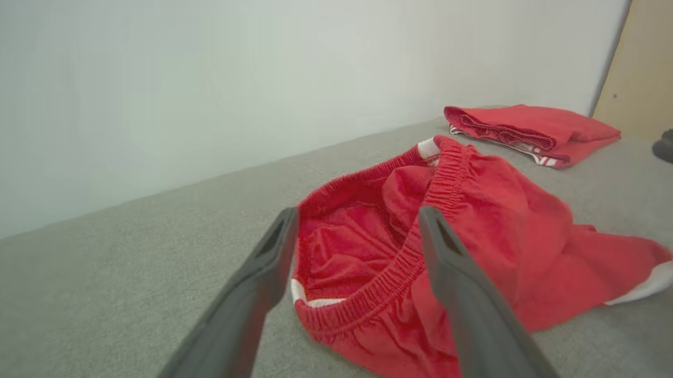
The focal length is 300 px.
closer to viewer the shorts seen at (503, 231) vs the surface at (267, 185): the shorts seen at (503, 231)
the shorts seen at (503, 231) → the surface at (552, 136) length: 264 millimeters
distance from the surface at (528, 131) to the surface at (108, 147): 593 millimeters
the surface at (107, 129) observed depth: 451 millimeters
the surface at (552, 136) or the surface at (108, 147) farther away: the surface at (108, 147)
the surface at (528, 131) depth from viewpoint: 363 millimeters
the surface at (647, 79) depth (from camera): 1004 millimeters
